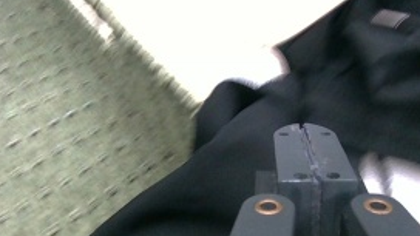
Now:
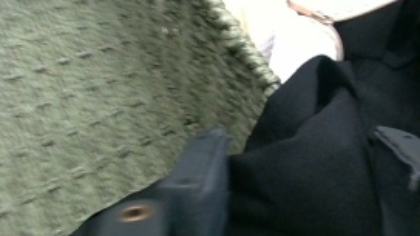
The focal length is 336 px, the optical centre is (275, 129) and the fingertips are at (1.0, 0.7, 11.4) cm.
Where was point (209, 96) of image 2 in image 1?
[173, 126]
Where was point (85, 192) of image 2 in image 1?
[84, 229]
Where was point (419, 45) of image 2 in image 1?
[352, 50]
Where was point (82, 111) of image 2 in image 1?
[75, 161]
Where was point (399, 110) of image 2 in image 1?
[349, 109]
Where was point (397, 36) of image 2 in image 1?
[336, 45]
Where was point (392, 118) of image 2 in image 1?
[343, 117]
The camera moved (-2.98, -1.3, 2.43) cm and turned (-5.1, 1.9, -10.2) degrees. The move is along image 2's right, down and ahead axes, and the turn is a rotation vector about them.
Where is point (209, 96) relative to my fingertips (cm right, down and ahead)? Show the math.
In image 1: (173, 126)
Lens distortion: small
With the camera's turn undone = (173, 126) rotated by (5.1, -1.9, 10.2) degrees = (165, 77)
Shift in x = 165 − 209 = -44 px
Pixels from centre = 165 − 275 = -110 px
Depth = (focal length × move right − pixels from centre × move ahead) / shift = (336 × (-2.98) − (-110) × 2.43) / (-44) = (-1001.28 − (-267.3)) / (-44) = -733.98 / (-44) = 16.7 cm
Right of the camera = (x − centre x) × depth / focal length = (209 − 275) × 16.7 / 336 = -3.3 cm
Down from the camera = (y − centre y) × depth / focal length = (96 − 129) × 16.7 / 336 = -1.6 cm
Offset = (right, down, depth) − fingertips = (-3.3, -1.6, 16.7) − (1.0, 0.7, 11.4) = (-4.3, -2.3, 5.3) cm
Is that point where the fingertips would close? no
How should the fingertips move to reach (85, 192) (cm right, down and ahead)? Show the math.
In image 1: (84, 229)
Lens distortion: small
With the camera's turn undone = (84, 229) rotated by (5.1, -1.9, 10.2) degrees = (60, 163)
Shift in y = 163 − 192 = -29 px
Pixels from centre = 163 − 129 = 34 px
Depth = (focal length × move down − pixels from centre × move ahead) / shift = (336 × (-1.3) − 34 × 2.43) / (-29) = (-436.8 − 82.62) / (-29) = -519.42 / (-29) = 17.9 cm
Right of the camera = (x − centre x) × depth / focal length = (85 − 275) × 17.9 / 336 = -10.1 cm
Down from the camera = (y − centre y) × depth / focal length = (192 − 129) × 17.9 / 336 = 3.4 cm
Offset = (right, down, depth) − fingertips = (-10.1, 3.4, 17.9) − (1.0, 0.7, 11.4) = (-11.1, 2.7, 6.5) cm
Is that point where the fingertips would close? no
